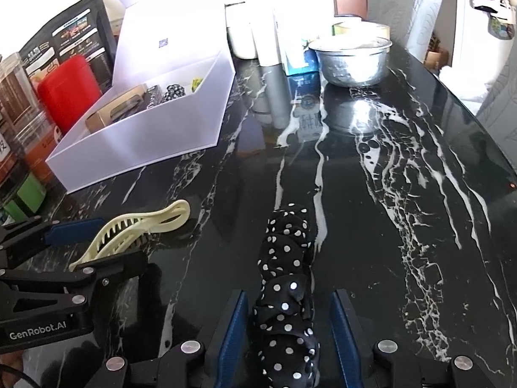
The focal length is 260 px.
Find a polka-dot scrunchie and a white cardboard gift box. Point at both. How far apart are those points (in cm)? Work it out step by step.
Polka-dot scrunchie: at (286, 342), depth ≈ 9.7 cm
White cardboard gift box: at (172, 34), depth ≈ 32.3 cm
Gap across the image ≈ 42.5 cm
Depth gap = 32.3 - 9.7 = 22.6 cm
Total distance = sqrt(gap across the image^2 + depth gap^2) = sqrt(42.5^2 + 22.6^2) = 48.1 cm
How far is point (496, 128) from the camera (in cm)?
31.7
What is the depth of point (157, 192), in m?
0.209
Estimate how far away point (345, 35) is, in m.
0.272
